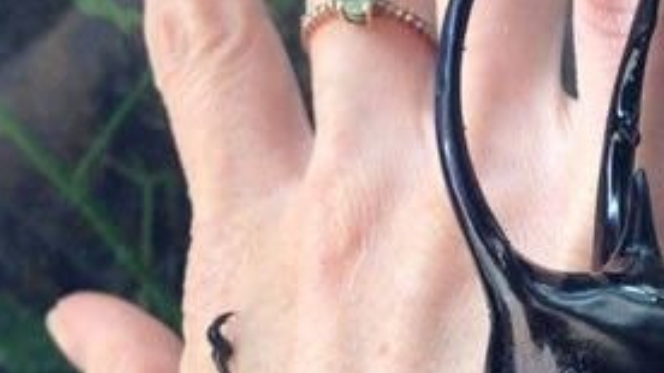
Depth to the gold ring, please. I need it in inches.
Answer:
13.6 inches
